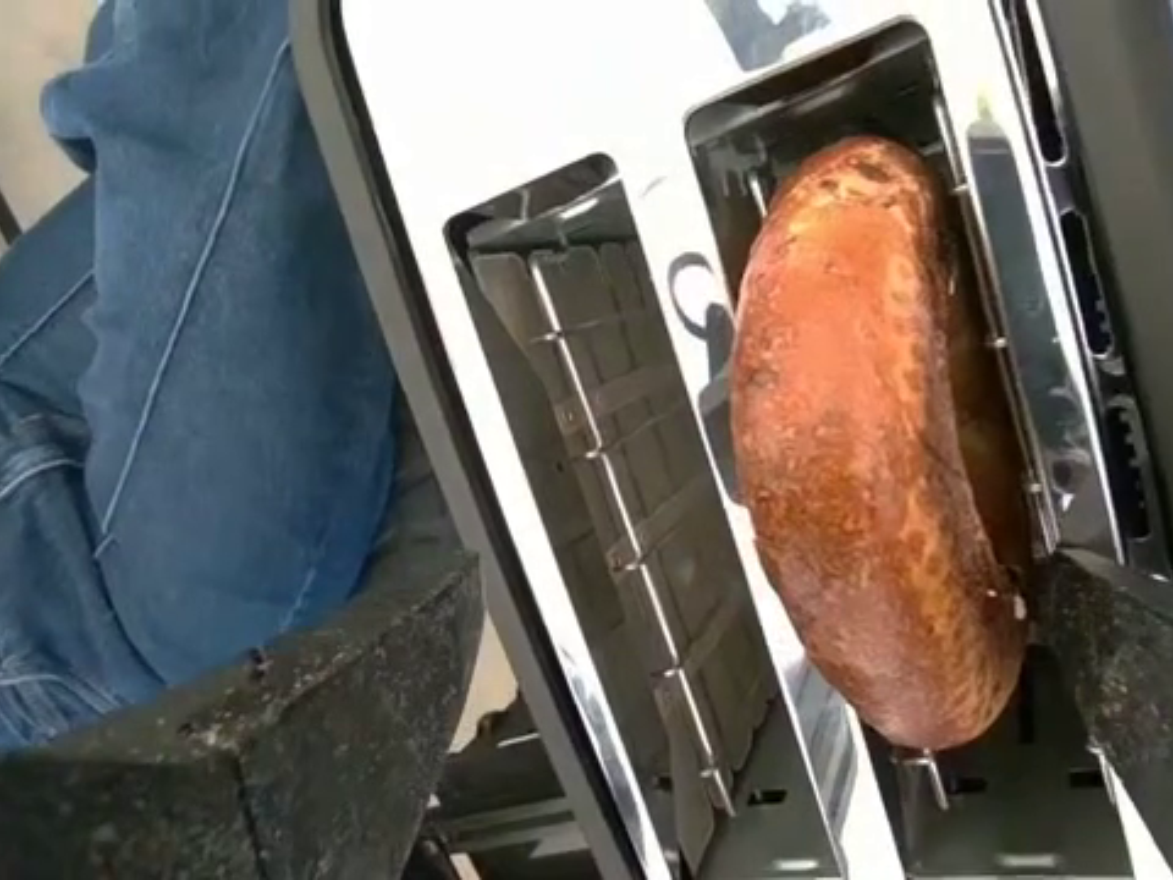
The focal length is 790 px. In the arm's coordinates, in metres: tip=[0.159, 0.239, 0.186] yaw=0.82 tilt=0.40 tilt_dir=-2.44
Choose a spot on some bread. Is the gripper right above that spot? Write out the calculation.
Bread: pixel (876, 441)
Where the gripper would land: (762, 580)
Gap right in the picture ≈ 0.015 m
Gap up in the picture ≈ 0.024 m
Picture right, in the arm's axes = (cos(yaw), sin(yaw)) = (cos(0.82), sin(0.82)) = (0.682, 0.731)
Picture up, in the arm's axes = (-sin(yaw), cos(yaw)) = (-0.731, 0.682)
Move = gap right · picture right + gap up · picture up = 0.015 · (0.682, 0.731) + 0.024 · (-0.731, 0.682) = (-0.007, 0.027) m
Goal = tip + move = (0.159, 0.239) + (-0.007, 0.027) = (0.152, 0.266) m
Length of the move = √((-0.007)² + 0.027²) = 0.028 m
Lined up (within 0.02 m)? 0.028 ≥ 0.02, so no
